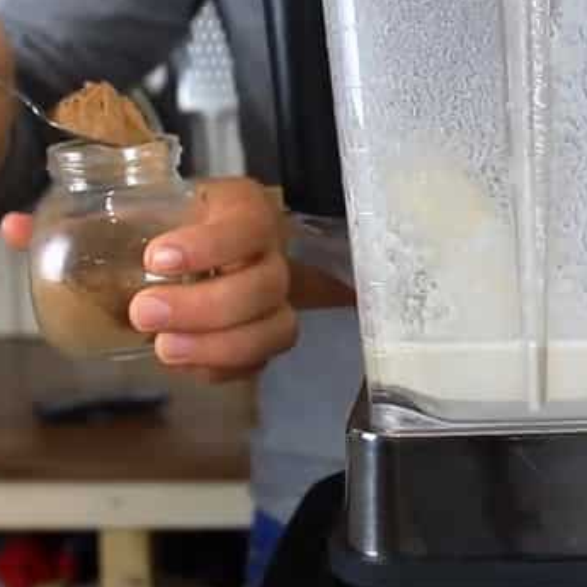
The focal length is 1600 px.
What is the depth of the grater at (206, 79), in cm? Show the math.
Edge pixels: (205, 3), (226, 176)
Actual size ≈ 20.1 cm
Size in the image = √((226 - 205)² + (176 - 3)²) = 174 px
Depth = focal length · actual size / size in the image = 1600 · 20.1 / 174 = 184.8 cm
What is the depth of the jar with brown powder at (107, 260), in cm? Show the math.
Edge pixels: (163, 134), (112, 358)
Actual size ≈ 9.6 cm
Size in the image = √((163 - 112)² + (358 - 134)²) = 230 px
Depth = focal length · actual size / size in the image = 1600 · 9.6 / 230 = 66.8 cm
